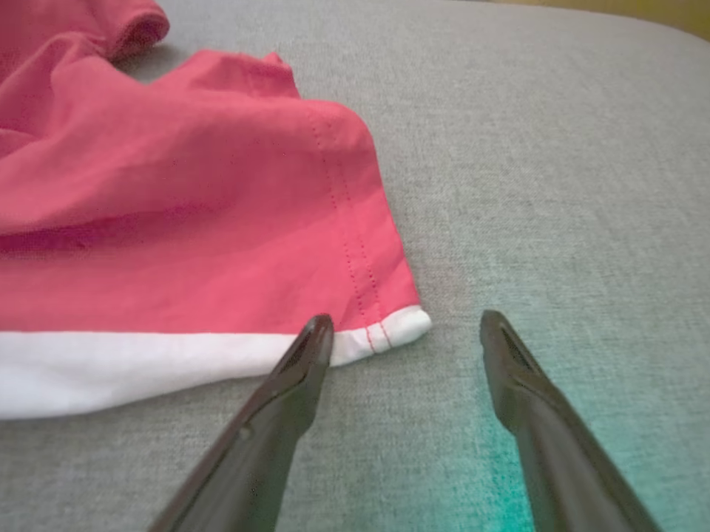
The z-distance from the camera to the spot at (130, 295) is 111 mm.
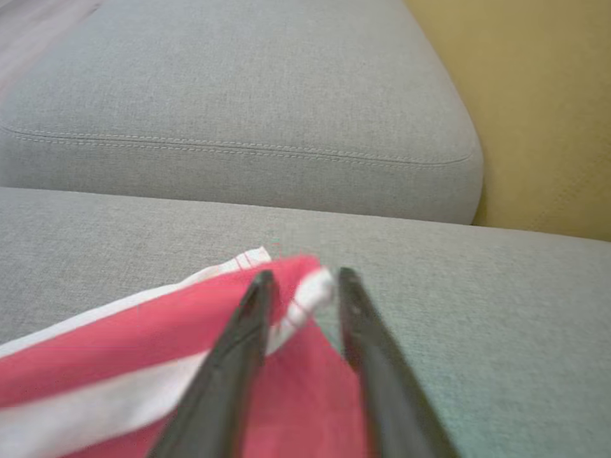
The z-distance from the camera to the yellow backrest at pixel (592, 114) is 276 mm.
